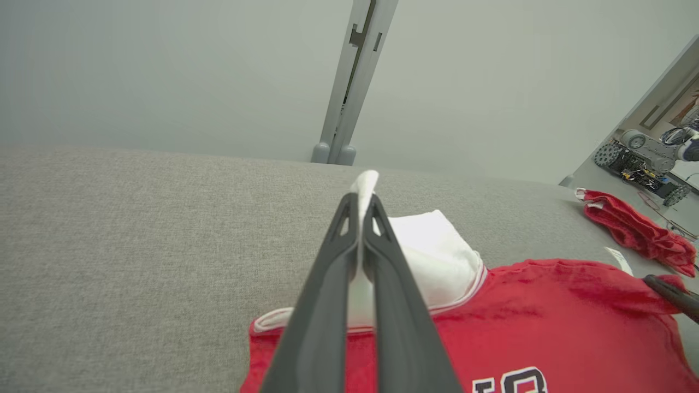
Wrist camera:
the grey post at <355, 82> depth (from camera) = 57.2 cm
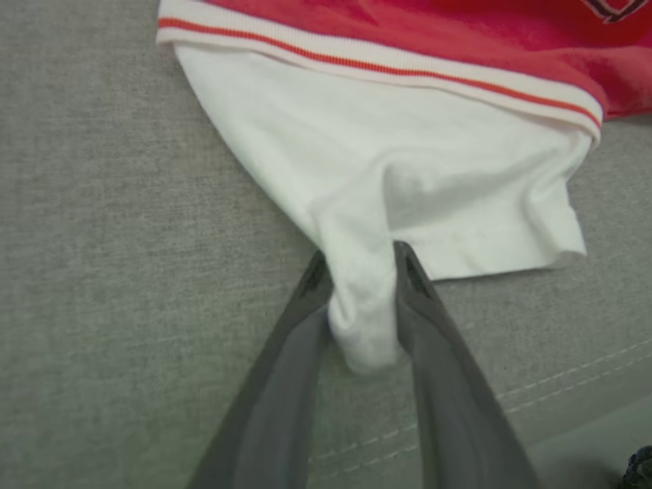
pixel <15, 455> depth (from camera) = 7.5 cm
